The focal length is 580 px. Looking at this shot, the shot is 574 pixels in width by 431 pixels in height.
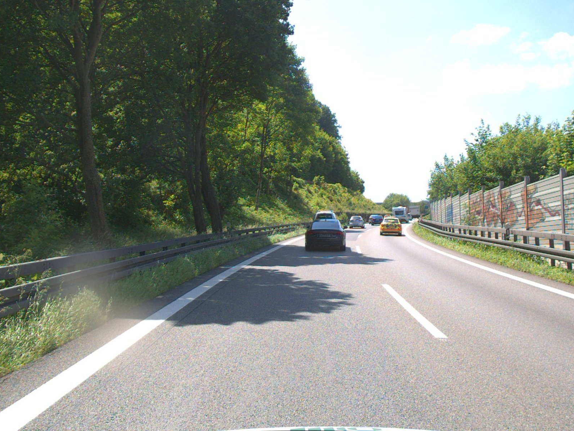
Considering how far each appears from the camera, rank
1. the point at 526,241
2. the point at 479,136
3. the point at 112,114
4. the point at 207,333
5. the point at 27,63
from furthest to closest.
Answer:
the point at 479,136 > the point at 112,114 > the point at 526,241 > the point at 27,63 > the point at 207,333

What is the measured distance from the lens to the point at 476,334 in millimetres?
7897

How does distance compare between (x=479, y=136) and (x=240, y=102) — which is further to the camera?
(x=479, y=136)

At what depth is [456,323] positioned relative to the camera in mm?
8642

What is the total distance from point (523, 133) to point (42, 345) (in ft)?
97.0

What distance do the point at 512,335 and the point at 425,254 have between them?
57.5 ft

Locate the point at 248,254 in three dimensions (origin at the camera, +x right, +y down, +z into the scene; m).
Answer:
(-1.59, 1.51, 23.80)

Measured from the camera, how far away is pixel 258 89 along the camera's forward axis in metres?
29.6

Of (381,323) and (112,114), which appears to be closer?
(381,323)

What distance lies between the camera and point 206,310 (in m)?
9.59

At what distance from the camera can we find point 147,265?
11707 millimetres

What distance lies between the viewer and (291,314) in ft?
30.3

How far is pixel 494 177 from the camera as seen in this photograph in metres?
32.8

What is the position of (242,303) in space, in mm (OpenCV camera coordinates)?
(-793, 1481, 10304)

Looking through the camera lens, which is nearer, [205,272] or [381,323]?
[381,323]

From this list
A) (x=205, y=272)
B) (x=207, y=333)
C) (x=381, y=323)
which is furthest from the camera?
(x=205, y=272)

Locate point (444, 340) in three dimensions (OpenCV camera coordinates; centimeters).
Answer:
(204, 153, 743)

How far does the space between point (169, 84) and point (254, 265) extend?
9.92 meters

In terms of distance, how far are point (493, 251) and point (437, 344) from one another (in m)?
17.3

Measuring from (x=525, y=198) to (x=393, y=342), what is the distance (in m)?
19.8

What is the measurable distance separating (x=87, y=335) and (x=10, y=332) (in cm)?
121

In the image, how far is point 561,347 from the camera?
715 centimetres

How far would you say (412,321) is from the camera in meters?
8.76
